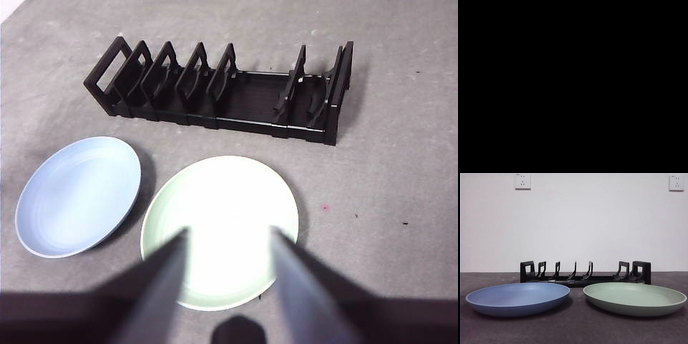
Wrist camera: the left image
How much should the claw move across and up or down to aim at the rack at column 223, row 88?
left: 1.8 cm, up: 0.7 cm
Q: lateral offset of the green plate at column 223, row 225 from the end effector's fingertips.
left: 1.5 cm
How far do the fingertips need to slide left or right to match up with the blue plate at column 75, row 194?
left: 24.8 cm
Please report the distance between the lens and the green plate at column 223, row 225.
roughly 42.5 cm
